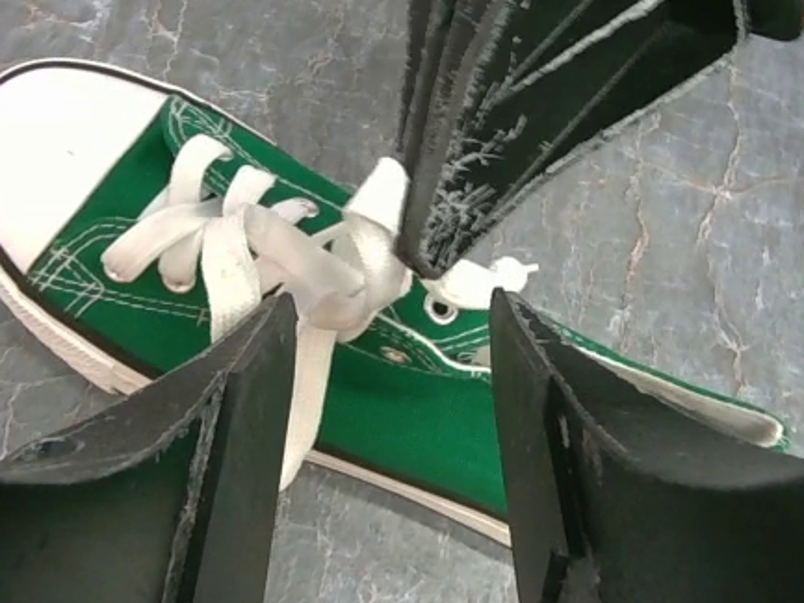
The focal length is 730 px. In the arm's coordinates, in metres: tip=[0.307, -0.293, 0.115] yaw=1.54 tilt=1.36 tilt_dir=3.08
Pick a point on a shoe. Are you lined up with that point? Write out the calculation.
Shoe: pixel (127, 216)
Going straight down, the gripper lands at: (356, 392)
Gap right in the picture ≈ -0.069 m
Gap up in the picture ≈ 0.046 m
Picture right, in the arm's axes = (cos(yaw), sin(yaw)) = (cos(1.54), sin(1.54)) = (0.031, 1.000)
Picture up, in the arm's axes = (-sin(yaw), cos(yaw)) = (-1.000, 0.031)
Move = gap right * picture right + gap up * picture up = -0.069 * (0.031, 1.000) + 0.046 * (-1.000, 0.031) = (-0.048, -0.068) m
New position = tip + move = (0.307, -0.293) + (-0.048, -0.068) = (0.259, -0.361) m
Distance to move = sqrt((-0.048)^2 + (-0.068)^2) = 0.083 m
Lined up (within 0.02 m)? 0.083 >= 0.02, so no
